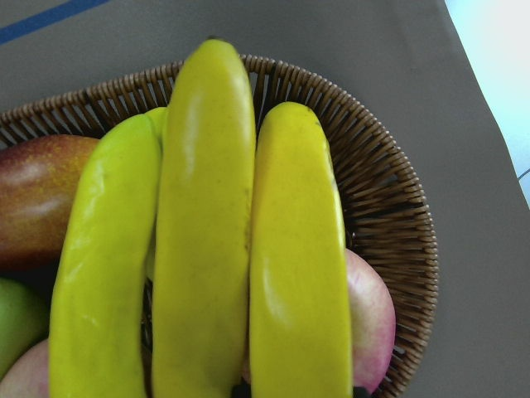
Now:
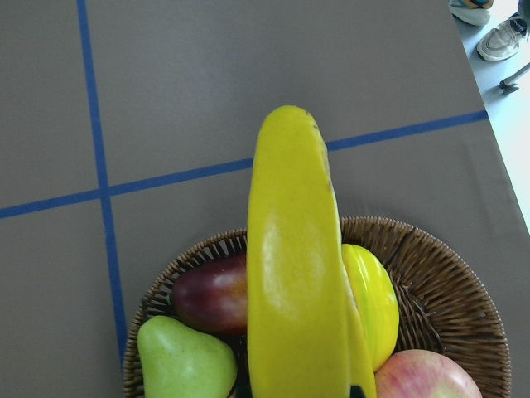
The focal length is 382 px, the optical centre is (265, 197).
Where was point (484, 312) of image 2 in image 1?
[395, 171]
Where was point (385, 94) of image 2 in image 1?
out of view
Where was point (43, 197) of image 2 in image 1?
out of view
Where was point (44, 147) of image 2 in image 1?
out of view
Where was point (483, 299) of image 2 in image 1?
[390, 153]
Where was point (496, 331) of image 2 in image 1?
[413, 196]
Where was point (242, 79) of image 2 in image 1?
out of view
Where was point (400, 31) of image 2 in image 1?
out of view
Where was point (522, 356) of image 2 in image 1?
[464, 229]
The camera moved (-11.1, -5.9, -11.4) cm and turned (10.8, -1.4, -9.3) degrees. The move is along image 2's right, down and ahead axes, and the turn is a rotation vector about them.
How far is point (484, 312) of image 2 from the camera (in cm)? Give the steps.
Match in image 1: (395, 171)
Lens distortion: small
Corrected for the turn = (395, 171) rotated by (-10.8, 1.4, 9.3) degrees = (404, 266)
Disparity in x = 404 - 484 = -80 px
Pixels from centre = 404 - 265 = 139 px
Depth = (focal length * move right - pixels from centre * move ahead) / disparity = (382 * (-11.1) - 139 * (-11.4)) / (-80) = (-4240.2 - (-1584.6)) / (-80) = -2655.6 / (-80) = 33.2 cm
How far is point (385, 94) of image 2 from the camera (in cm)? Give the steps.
Match in image 1: out of view, so can't triangulate
Estimated depth ≈ 41.1 cm
